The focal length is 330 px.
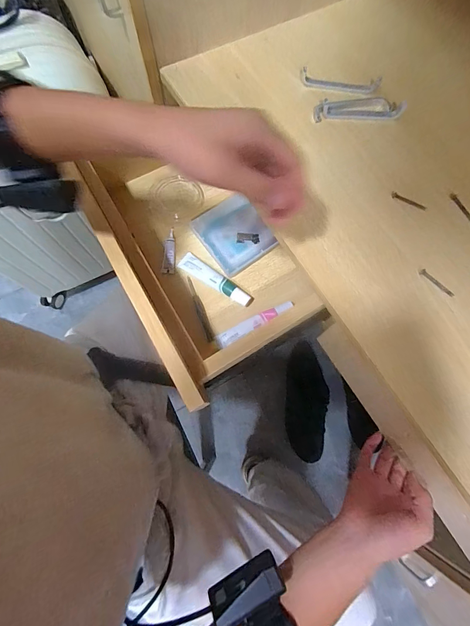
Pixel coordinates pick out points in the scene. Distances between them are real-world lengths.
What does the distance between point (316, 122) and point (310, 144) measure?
0.113ft

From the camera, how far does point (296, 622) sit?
0.336 metres

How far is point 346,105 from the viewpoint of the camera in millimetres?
399

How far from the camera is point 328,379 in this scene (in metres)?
1.050

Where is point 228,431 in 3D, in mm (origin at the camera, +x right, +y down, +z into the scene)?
(-18, 327, 977)

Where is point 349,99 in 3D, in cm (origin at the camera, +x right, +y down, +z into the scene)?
(14.8, -27.7, 40.2)

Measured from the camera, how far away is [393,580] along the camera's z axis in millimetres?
905

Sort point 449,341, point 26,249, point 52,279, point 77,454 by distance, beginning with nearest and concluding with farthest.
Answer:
point 77,454
point 449,341
point 26,249
point 52,279

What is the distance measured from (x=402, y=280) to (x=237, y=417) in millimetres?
742

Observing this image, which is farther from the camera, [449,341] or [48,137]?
[449,341]

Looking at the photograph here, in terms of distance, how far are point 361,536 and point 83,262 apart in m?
0.857

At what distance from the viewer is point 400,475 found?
46.0 cm

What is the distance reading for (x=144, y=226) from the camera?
1.645 ft

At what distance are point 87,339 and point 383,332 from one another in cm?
44.3

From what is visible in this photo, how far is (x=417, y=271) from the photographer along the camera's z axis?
34.6 centimetres

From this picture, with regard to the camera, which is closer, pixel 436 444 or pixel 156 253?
pixel 436 444

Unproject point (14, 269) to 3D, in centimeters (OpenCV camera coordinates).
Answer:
(-54.4, -11.4, 82.8)

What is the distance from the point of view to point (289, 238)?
35.1 cm

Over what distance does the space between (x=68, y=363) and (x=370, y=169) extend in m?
0.420

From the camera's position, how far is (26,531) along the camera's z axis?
210 mm

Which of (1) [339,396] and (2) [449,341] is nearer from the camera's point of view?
(2) [449,341]

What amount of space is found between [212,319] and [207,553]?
319mm

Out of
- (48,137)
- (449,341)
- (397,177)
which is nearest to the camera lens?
(48,137)
